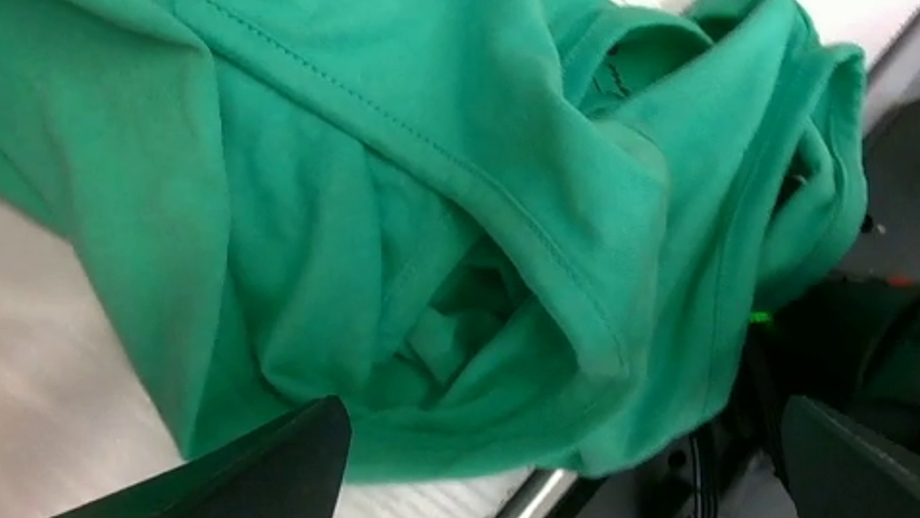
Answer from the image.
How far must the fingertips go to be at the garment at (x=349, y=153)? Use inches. roughly 3.2 in
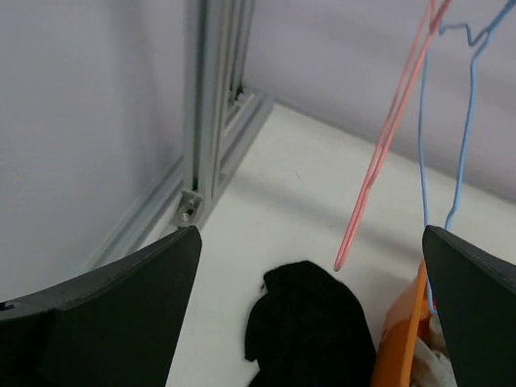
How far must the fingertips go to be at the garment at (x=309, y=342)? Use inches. roughly 15.2 in
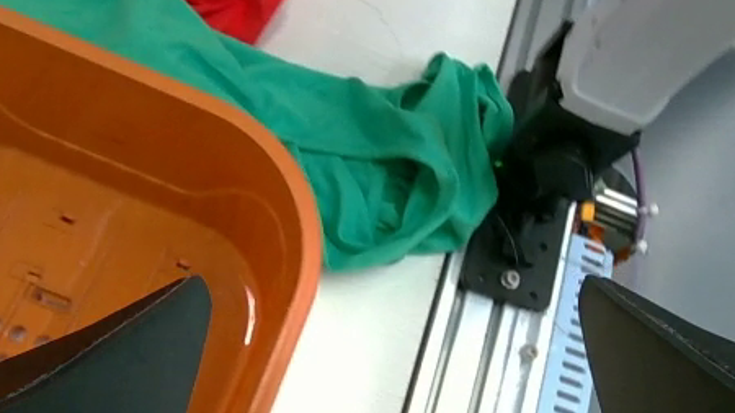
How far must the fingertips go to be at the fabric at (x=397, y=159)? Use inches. roughly 12.3 in
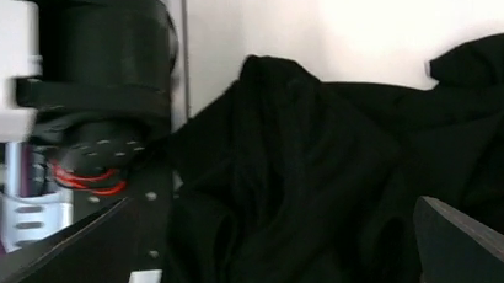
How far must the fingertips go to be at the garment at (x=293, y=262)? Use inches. roughly 6.0 in
